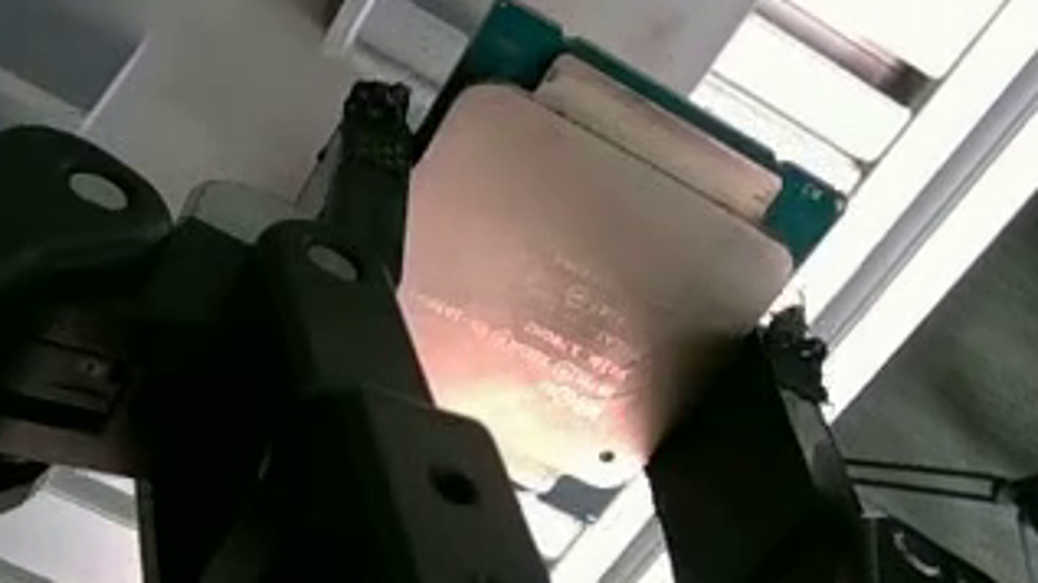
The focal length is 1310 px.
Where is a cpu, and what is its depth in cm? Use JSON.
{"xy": [568, 329], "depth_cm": 15.2}
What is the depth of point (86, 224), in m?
0.102
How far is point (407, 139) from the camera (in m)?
0.144
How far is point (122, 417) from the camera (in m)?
0.110
